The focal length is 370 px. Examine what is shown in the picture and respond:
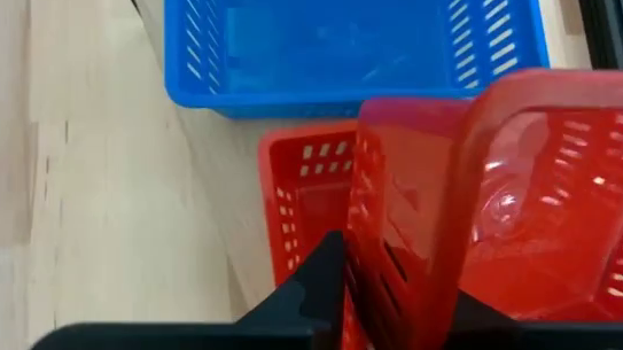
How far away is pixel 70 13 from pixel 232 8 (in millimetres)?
115

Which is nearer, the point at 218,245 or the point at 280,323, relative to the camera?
the point at 280,323

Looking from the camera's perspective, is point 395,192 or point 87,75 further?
point 87,75

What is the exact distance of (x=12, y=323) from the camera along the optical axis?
0.700ft

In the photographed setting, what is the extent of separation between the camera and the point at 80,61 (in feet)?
0.793

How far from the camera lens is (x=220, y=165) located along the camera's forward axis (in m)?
0.205

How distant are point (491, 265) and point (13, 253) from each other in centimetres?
25.5

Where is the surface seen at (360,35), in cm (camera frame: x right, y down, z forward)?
(3.0, -8.4, 22.4)

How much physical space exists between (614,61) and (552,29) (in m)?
0.050

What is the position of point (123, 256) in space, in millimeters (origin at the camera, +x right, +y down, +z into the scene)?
(-112, 49, 225)

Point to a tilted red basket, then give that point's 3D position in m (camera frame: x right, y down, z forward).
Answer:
(508, 224), at (0.078, 0.019, 0.144)

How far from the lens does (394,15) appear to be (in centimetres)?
22.9

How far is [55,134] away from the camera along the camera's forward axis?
0.232 meters

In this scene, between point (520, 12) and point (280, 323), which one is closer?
point (280, 323)

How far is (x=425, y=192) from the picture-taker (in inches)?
2.31

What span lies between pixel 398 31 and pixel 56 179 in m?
0.226

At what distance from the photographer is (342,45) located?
22.1 cm

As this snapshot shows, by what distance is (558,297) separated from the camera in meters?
0.149
